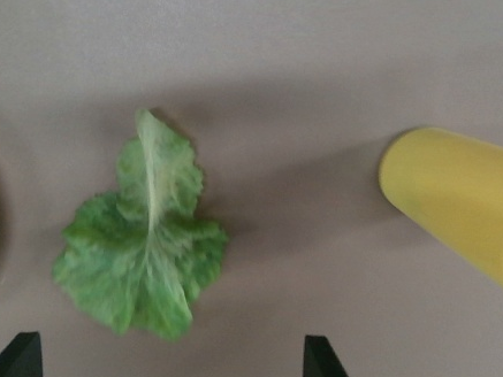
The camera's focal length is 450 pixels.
Put a dot at the midpoint of the green lettuce leaf and the yellow squeeze bottle located at (480, 217): is the green lettuce leaf to the dot's right or left?
a: right
b: left
b
For which would a laser rangefinder at the camera measure a longer light flight time: the green lettuce leaf or the yellow squeeze bottle located at (480, 217)?
a: the yellow squeeze bottle
b: the green lettuce leaf
b
Viewing this image upside down (turned, not mirrored), which side of the green lettuce leaf is the yellow squeeze bottle located at (480, 217) on, left or right?
a: right
b: left
b
A robot must accept the correct claim about distance to the camera. Which does it accept: the yellow squeeze bottle located at (480, 217) is nearer or the green lettuce leaf is nearer?
a: the yellow squeeze bottle is nearer
b: the green lettuce leaf is nearer
a
